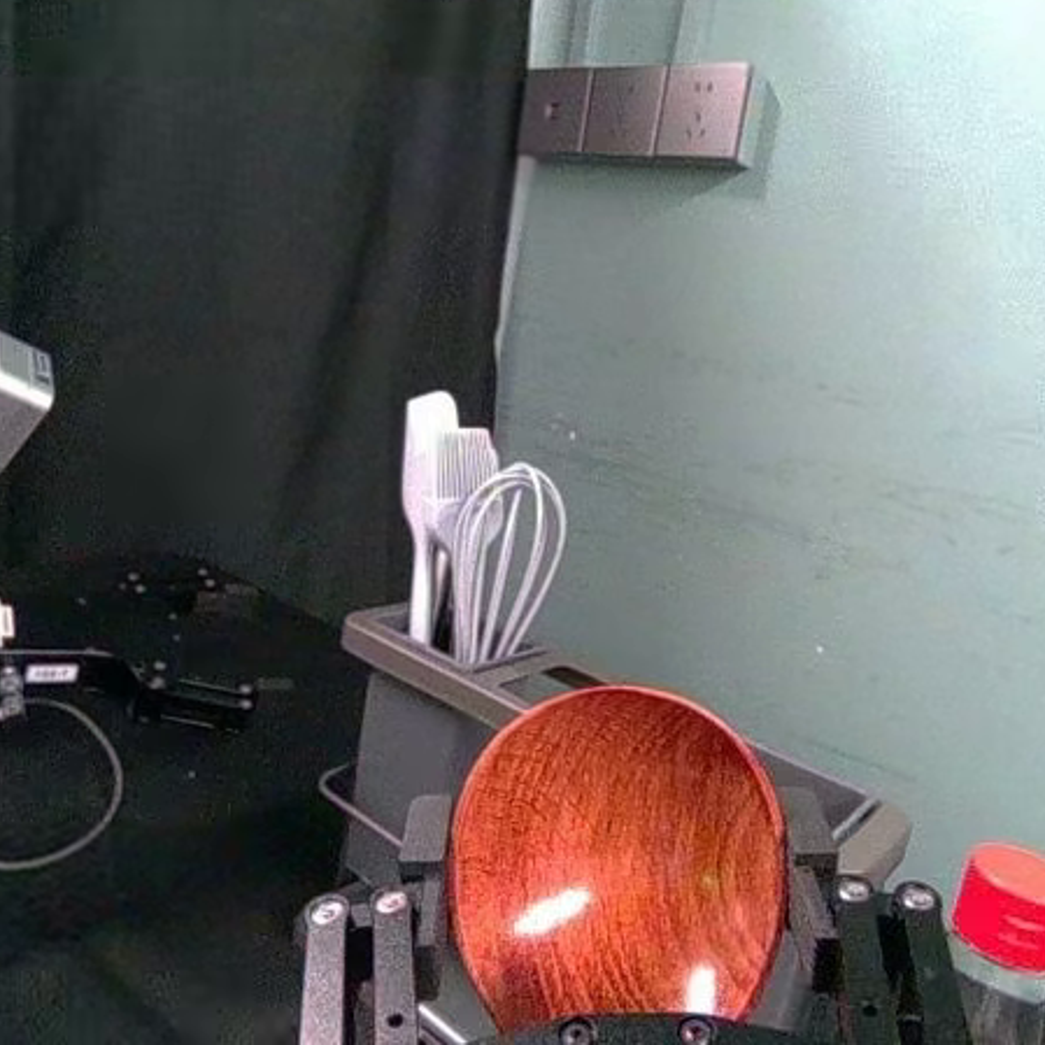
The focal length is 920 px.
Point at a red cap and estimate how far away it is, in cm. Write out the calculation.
Position in the image: (1013, 904)
Endpoints: (999, 963), (1029, 850)
Size in the image = √((1029 - 999)² + (963 - 850)²) = 117 px
True size ≈ 3.4 cm
Depth = focal length · true size / size in the image = 920 · 3.4 / 117 = 26.7 cm
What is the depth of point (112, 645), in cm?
44.0
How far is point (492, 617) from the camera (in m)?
0.397
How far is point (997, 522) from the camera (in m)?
0.758
